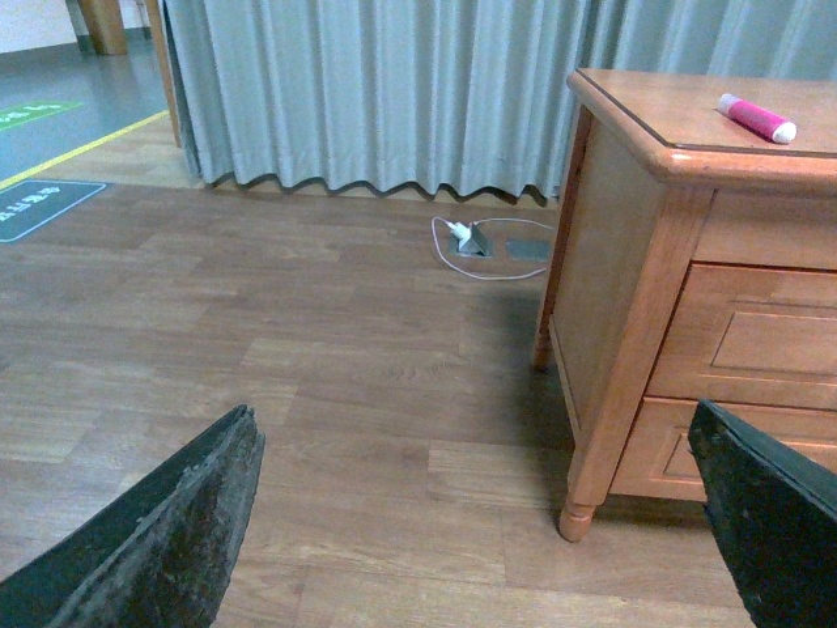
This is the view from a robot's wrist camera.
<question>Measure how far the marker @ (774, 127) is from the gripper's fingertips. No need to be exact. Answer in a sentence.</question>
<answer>The Euclidean distance from the gripper fingertips to the marker @ (774, 127) is 0.43 meters.</answer>
